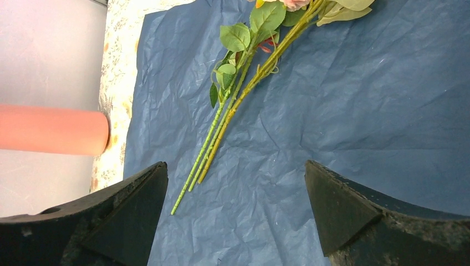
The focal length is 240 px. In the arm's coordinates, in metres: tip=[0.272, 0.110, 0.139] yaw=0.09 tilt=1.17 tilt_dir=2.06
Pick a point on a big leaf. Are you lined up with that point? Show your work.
Big leaf: at (235, 32)
Where the gripper would land, going straight down: (322, 166)
Error right in the picture ≈ -0.060 m
Error up in the picture ≈ 0.142 m
Picture right, in the arm's axes = (cos(yaw), sin(yaw)) = (cos(0.09), sin(0.09)) = (0.996, 0.090)
Picture up, in the arm's axes = (-sin(yaw), cos(yaw)) = (-0.090, 0.996)
Move = error right × picture right + error up × picture up = -0.060 × (0.996, 0.090) + 0.142 × (-0.090, 0.996) = (-0.073, 0.136) m
Target = tip + move = (0.272, 0.110) + (-0.073, 0.136) = (0.199, 0.246) m
Length of the move = √((-0.073)² + 0.136²) = 0.154 m
Lined up (within 0.02 m)? 0.154 ≥ 0.02, so no
